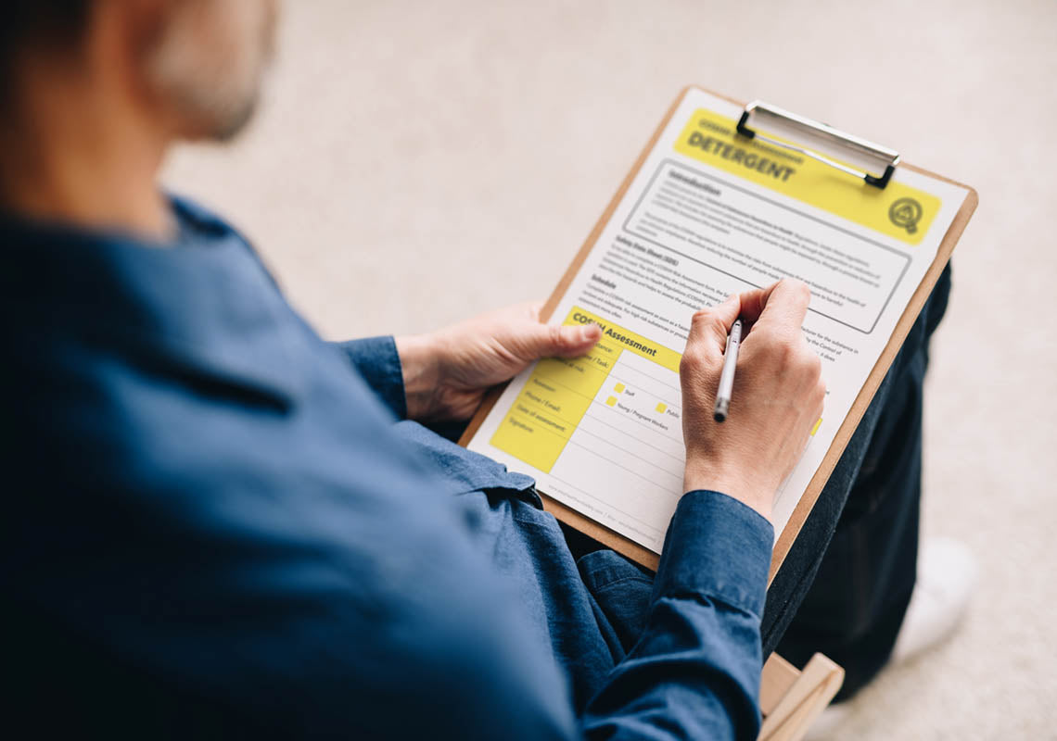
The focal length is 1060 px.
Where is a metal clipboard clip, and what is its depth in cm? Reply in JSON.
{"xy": [827, 136], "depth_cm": 74.4}
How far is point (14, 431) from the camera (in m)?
0.44
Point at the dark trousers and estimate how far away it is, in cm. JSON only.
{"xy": [860, 530], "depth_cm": 87.2}
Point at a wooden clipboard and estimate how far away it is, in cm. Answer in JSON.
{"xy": [852, 415], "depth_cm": 68.3}
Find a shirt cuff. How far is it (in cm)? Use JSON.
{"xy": [717, 552], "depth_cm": 61.8}
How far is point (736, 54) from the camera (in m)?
1.39
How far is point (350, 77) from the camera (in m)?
1.43
